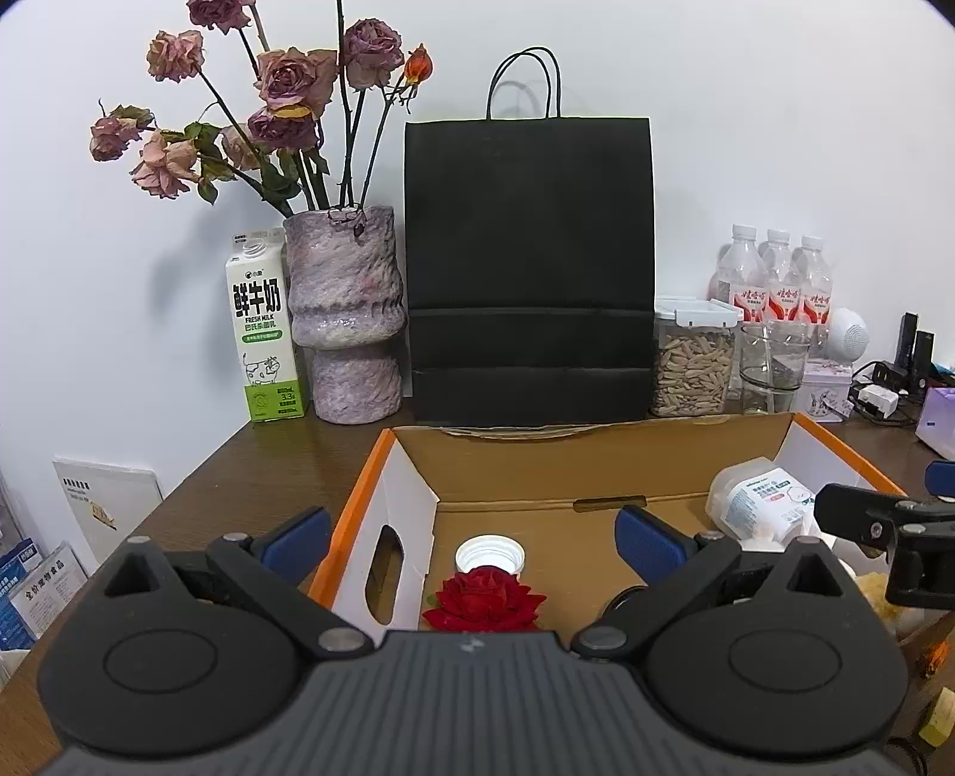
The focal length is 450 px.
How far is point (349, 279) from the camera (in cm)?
42.8
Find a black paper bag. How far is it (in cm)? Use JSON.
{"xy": [529, 268], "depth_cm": 42.7}
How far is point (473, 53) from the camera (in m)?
0.43
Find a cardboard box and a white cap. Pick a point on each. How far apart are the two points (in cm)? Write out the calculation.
Cardboard box: at (561, 471), depth ~ 31.9 cm
White cap: at (490, 553), depth ~ 26.0 cm
Difference in the image plane ~ 6.8 cm
Depth difference = 31.9 - 26.0 = 5.9 cm
Straight-line distance = sqrt(difference in the image plane**2 + depth difference**2) = sqrt(6.8**2 + 5.9**2) = 9.0 cm
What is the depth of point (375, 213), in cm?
42.8
